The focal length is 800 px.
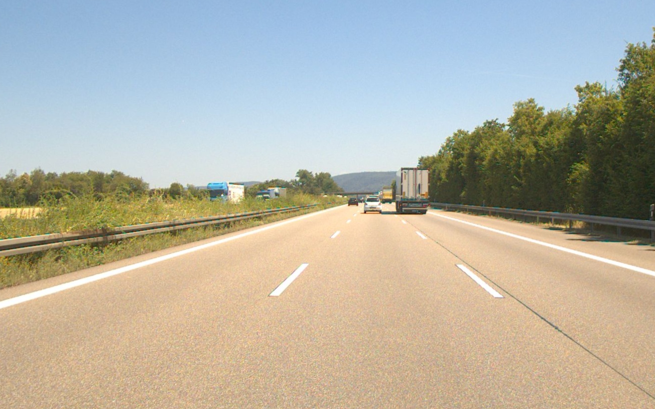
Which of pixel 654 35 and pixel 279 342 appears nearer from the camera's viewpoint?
pixel 279 342

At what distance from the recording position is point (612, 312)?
34.7ft

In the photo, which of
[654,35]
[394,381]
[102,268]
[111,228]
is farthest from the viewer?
[654,35]

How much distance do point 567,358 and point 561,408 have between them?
1847mm

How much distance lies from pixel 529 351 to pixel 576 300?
4329 millimetres

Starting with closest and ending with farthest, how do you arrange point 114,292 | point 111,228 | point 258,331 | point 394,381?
point 394,381
point 258,331
point 114,292
point 111,228

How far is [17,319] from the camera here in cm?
1037

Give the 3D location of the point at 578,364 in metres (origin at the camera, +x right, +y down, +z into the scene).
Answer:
(2.33, 1.42, 7.33)

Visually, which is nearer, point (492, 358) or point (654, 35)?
point (492, 358)

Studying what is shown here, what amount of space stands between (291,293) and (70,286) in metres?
3.91

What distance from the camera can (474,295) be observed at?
40.9 ft

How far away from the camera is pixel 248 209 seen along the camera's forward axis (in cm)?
4360

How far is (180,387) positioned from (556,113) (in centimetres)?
5733

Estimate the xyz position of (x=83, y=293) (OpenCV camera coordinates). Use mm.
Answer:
(-3820, 1332, 13024)

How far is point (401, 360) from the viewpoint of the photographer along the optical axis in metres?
7.69

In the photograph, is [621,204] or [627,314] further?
[621,204]

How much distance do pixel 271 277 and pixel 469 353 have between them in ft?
25.8

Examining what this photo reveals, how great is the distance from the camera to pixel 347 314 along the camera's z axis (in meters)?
10.5

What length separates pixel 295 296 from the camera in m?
12.5

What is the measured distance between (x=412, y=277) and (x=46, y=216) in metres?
10.1

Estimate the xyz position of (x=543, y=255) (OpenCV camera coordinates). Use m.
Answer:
(5.68, 1.29, 20.77)

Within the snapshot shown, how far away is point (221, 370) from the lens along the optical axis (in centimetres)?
726

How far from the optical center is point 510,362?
7375mm
